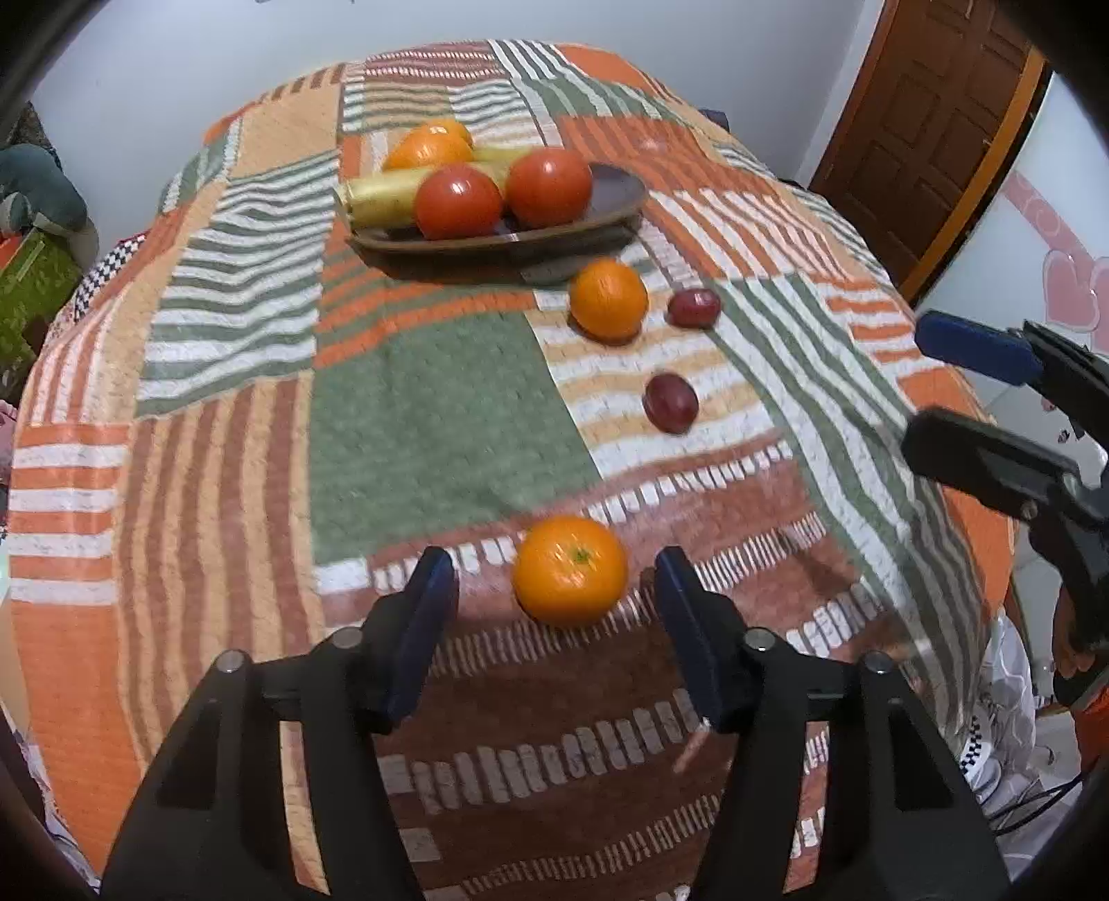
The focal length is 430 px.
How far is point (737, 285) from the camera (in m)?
0.22
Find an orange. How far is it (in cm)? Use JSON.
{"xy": [570, 570], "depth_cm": 11.4}
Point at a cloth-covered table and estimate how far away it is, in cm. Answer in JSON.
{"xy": [444, 416], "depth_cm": 16.7}
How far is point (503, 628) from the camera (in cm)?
12.6
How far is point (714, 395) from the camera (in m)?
0.18
